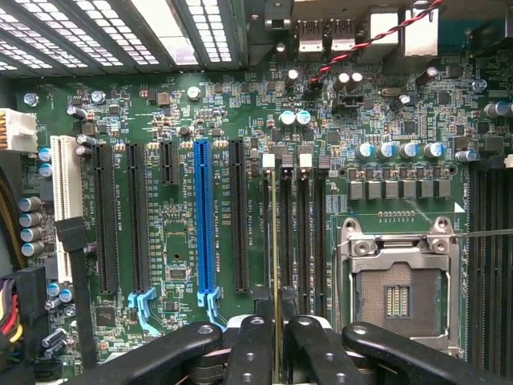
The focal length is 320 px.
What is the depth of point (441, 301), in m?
0.191
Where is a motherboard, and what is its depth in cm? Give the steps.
Pixel: (216, 184)
Opposite edges: (27, 225), (468, 204)
Apparent size = √((468 − 27)² + (225 − 204)²) = 441 px
Actual size ≈ 26.7 cm
Depth = focal length × actual size ÷ apparent size = 320 × 26.7 ÷ 441 = 19.4 cm
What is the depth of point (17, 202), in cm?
18.9
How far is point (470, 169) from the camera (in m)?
0.186
